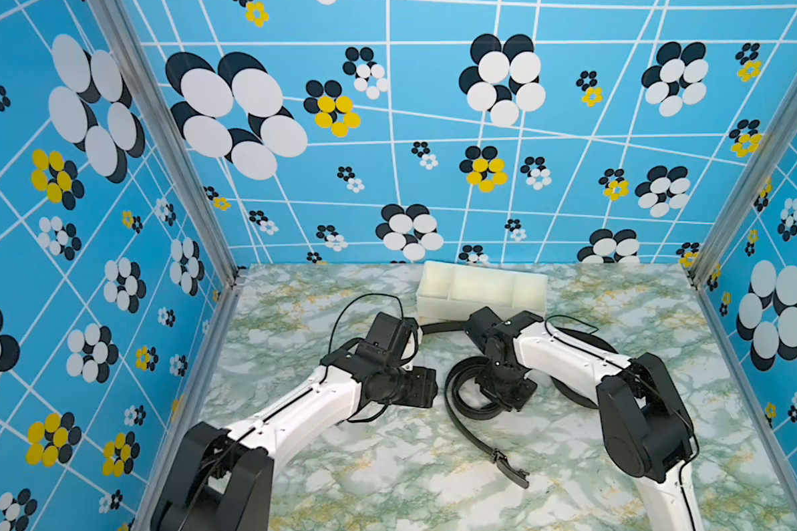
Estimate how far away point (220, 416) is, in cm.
98.4
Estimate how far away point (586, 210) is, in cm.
114.0
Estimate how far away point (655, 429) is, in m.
0.586
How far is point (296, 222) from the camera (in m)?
1.164
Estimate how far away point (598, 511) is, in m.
0.863
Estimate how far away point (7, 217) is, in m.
0.637
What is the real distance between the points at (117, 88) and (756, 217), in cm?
127.0
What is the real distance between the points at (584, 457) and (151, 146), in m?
1.019
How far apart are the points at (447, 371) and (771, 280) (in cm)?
69.0
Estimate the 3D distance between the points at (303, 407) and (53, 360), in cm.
43.2
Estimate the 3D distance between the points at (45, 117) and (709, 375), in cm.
125.0
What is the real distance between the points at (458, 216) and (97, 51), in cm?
72.2
